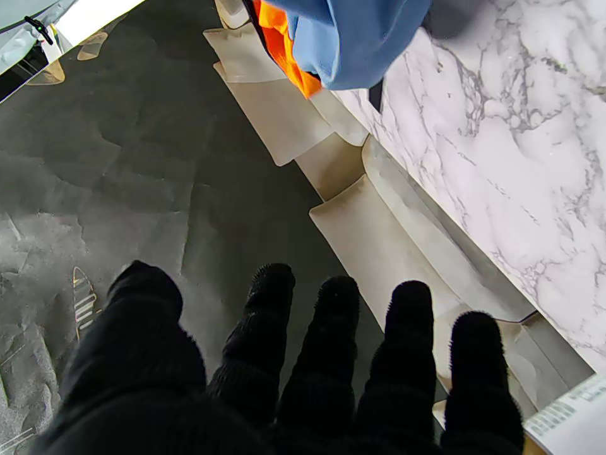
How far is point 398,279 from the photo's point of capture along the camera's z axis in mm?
649

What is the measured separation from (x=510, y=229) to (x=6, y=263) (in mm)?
1030

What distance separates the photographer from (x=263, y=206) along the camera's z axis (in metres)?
0.73

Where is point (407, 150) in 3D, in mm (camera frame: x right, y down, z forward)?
(128, -93, 427)

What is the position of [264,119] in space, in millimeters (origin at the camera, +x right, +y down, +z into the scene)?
(-89, -245, 796)

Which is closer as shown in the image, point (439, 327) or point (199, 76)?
point (439, 327)

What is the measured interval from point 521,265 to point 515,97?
199 millimetres

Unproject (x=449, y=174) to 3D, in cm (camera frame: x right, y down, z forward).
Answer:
(15.3, -5.5, 36.5)

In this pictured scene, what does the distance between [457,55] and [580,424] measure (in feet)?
0.73

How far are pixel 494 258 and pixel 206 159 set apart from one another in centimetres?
60.2

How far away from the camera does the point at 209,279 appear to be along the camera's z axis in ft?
2.25

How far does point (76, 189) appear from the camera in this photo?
816 mm

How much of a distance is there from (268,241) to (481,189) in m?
0.45

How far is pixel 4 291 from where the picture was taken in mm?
787

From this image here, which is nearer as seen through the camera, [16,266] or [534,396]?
[534,396]

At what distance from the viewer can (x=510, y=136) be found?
24.2 cm

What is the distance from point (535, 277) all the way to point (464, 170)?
0.416ft

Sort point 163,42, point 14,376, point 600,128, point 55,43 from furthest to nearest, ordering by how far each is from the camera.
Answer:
point 55,43
point 163,42
point 14,376
point 600,128

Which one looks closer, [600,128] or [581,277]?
[600,128]

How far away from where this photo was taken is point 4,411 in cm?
67.8

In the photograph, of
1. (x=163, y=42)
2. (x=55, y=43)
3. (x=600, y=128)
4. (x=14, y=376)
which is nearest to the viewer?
(x=600, y=128)

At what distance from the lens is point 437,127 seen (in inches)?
12.89

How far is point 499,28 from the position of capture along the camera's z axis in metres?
0.20
